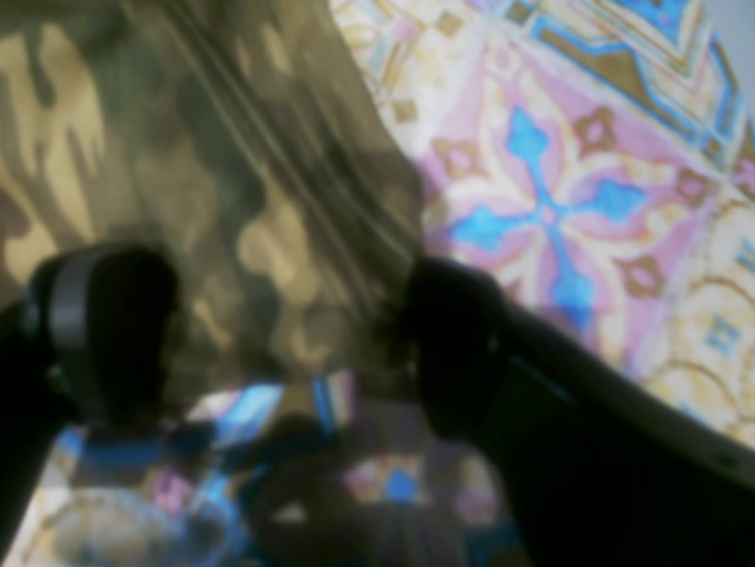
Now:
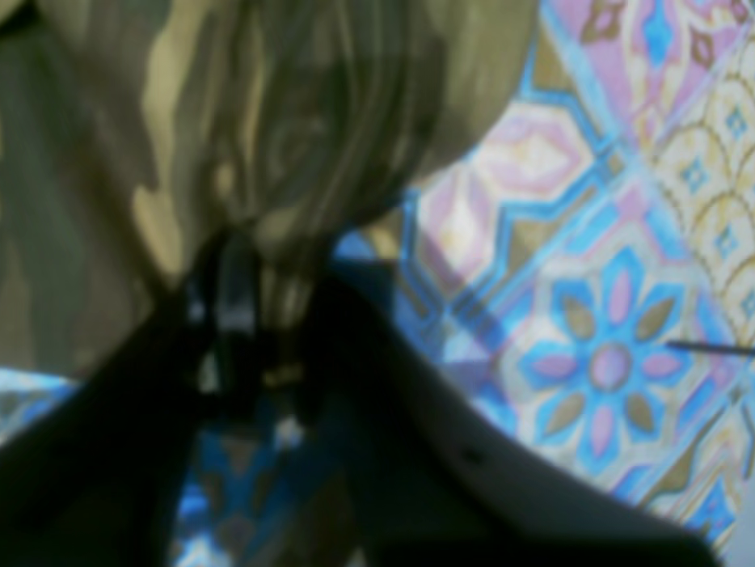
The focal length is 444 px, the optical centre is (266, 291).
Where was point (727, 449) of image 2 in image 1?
out of view
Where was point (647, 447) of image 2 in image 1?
out of view
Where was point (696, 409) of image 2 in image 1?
out of view
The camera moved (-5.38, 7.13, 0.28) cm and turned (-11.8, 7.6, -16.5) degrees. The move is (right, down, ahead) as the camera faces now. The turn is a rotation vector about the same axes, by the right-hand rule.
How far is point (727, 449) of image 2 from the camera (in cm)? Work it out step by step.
Match in image 1: out of view, so can't triangulate
Depth ≈ 17.3 cm
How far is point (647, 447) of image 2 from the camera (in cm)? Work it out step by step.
Match in image 1: out of view, so can't triangulate
Depth ≈ 16.5 cm
